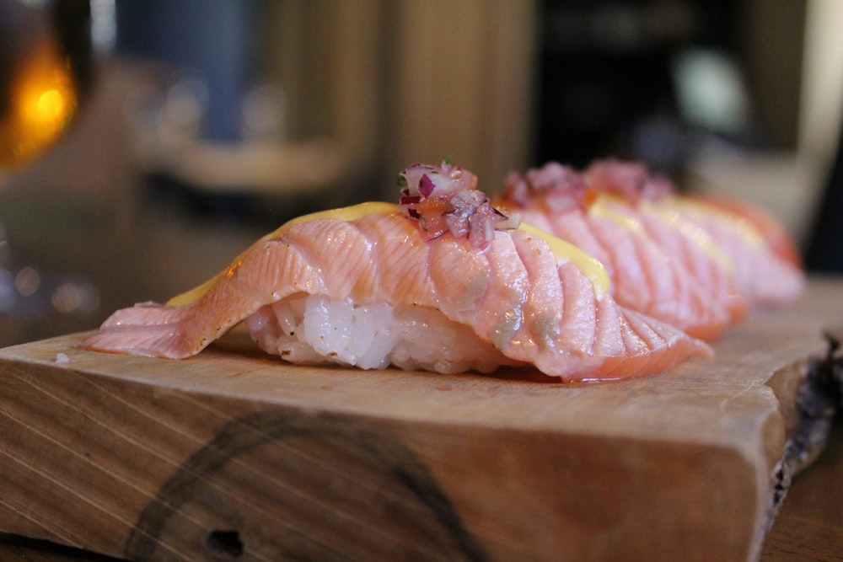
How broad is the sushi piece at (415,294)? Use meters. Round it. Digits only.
0.03
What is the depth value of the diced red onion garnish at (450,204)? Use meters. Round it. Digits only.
0.19
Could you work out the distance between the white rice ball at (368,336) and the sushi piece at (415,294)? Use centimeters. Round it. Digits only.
1
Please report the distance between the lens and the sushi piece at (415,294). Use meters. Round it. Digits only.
0.19
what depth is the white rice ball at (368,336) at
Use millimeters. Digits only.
190
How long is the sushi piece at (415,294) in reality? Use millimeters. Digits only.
89
